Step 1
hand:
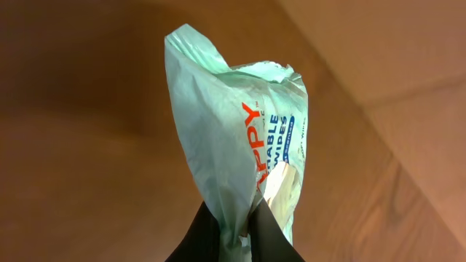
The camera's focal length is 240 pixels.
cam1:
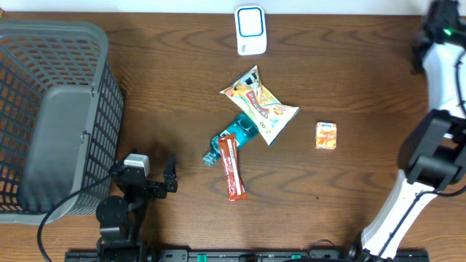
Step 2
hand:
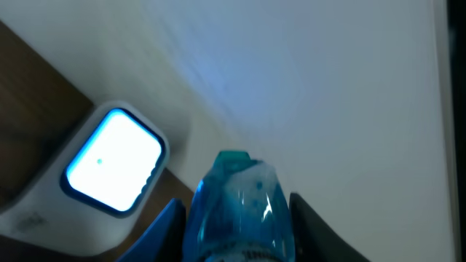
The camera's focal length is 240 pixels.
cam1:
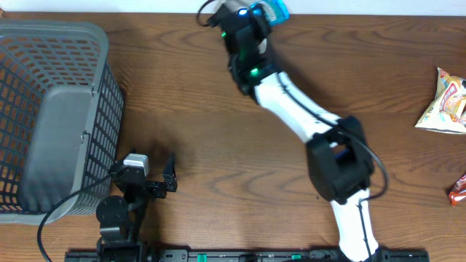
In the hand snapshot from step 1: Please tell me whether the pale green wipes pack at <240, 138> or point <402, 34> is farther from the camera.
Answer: point <402, 34>
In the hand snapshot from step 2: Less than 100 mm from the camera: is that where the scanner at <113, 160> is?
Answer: no
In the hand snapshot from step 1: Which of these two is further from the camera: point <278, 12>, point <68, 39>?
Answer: point <278, 12>
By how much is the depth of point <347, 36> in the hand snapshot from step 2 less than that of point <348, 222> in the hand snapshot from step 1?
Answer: 99 mm
